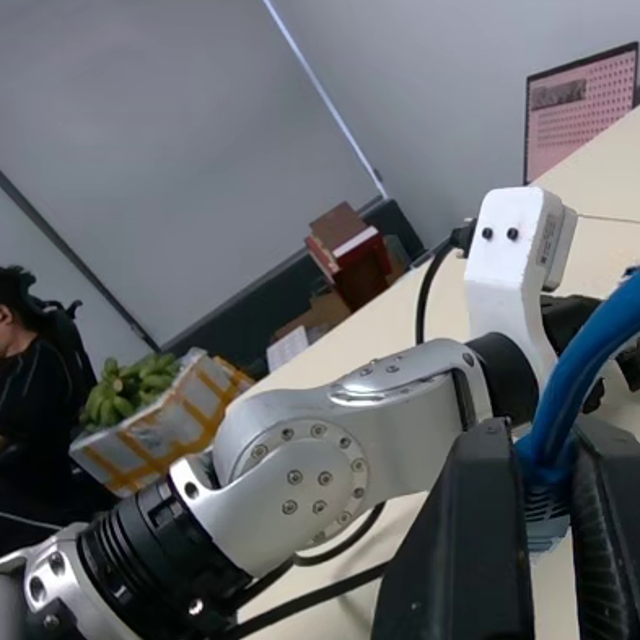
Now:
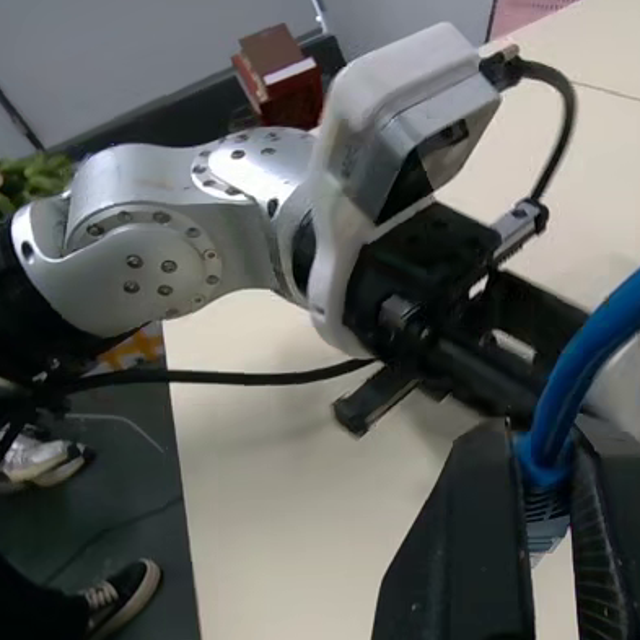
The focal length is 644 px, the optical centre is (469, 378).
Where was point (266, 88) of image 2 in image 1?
[336, 260]
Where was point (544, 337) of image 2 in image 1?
hidden
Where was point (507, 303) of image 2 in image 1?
hidden
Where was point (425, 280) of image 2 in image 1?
hidden
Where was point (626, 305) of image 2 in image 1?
on the gripper
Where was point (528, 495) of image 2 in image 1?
on the gripper
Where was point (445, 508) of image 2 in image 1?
on the gripper
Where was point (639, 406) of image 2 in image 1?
out of view
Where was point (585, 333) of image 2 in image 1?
on the gripper
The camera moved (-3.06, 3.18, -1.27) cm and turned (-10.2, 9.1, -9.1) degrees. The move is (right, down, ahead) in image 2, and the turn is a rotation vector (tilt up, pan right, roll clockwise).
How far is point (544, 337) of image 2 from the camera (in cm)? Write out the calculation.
Match in image 1: hidden, so can't triangulate
Depth by eye ≈ 21.8 cm
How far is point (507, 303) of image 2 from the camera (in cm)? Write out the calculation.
Match in image 1: hidden, so can't triangulate
Depth by eye ≈ 22.2 cm
